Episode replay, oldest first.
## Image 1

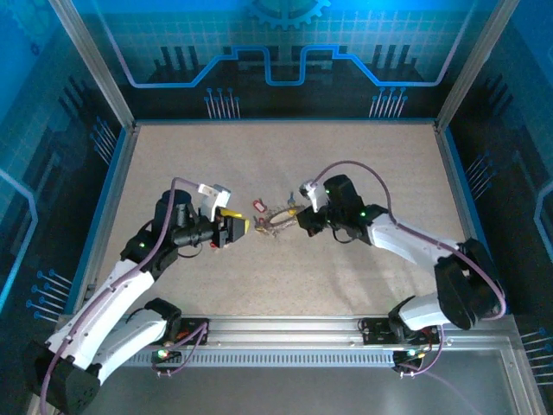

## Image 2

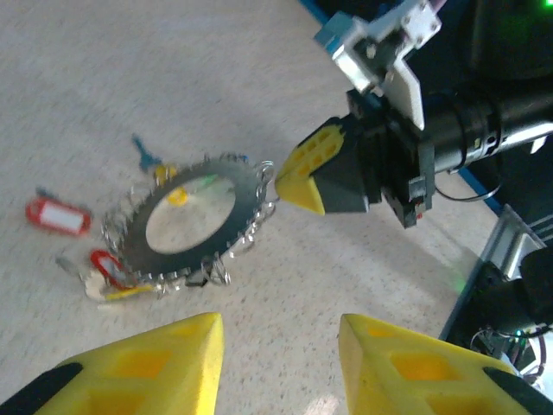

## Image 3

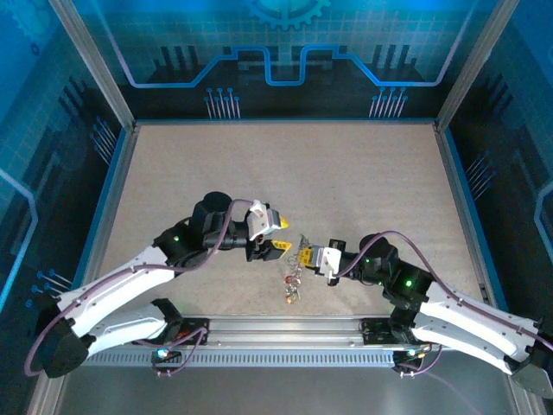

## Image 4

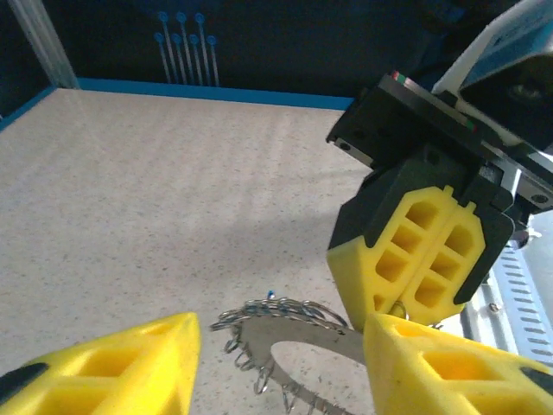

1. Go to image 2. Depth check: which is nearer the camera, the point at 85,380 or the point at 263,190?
The point at 85,380
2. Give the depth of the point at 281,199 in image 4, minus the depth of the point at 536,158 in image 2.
-15.9 cm
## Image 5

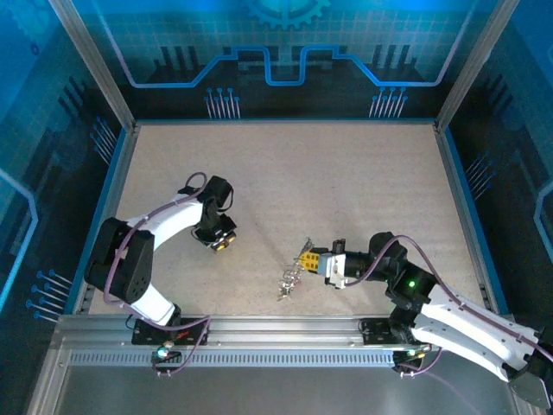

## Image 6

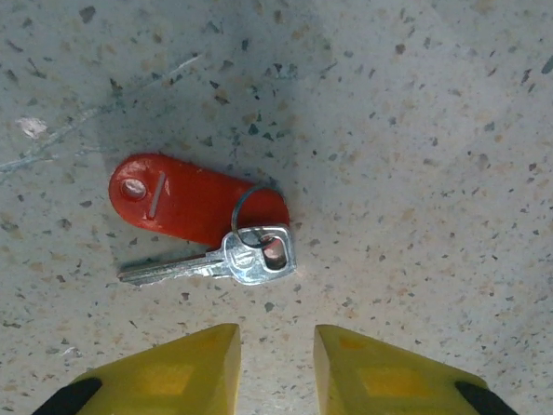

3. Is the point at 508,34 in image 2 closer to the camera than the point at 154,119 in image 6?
No
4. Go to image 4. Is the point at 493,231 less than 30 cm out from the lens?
Yes
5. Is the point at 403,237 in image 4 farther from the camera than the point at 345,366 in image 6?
Yes
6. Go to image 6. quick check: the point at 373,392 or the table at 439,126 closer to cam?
The point at 373,392
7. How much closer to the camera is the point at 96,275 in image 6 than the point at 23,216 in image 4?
35.0 cm
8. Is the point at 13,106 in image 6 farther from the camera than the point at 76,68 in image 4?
No
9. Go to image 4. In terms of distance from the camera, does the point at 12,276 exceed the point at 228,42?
No
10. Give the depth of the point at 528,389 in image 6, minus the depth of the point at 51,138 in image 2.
-15.5 cm
